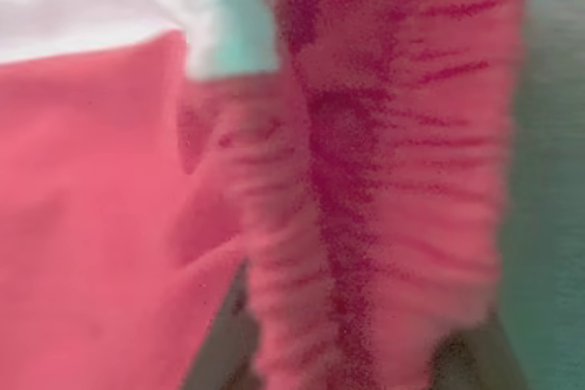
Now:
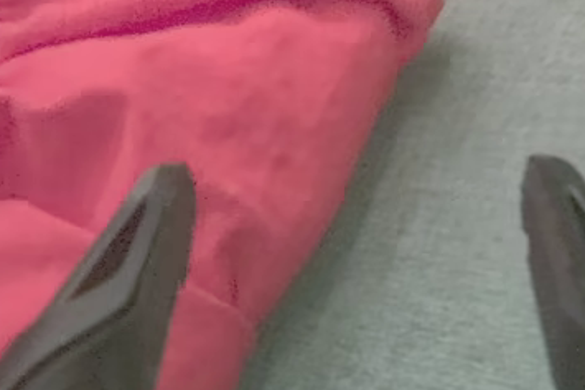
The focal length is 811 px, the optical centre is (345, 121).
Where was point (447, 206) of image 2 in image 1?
hidden
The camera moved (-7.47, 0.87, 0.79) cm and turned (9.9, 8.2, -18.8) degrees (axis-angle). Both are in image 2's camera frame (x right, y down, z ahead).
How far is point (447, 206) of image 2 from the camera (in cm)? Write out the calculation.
Match in image 1: hidden, so can't triangulate
Depth ~ 18.1 cm
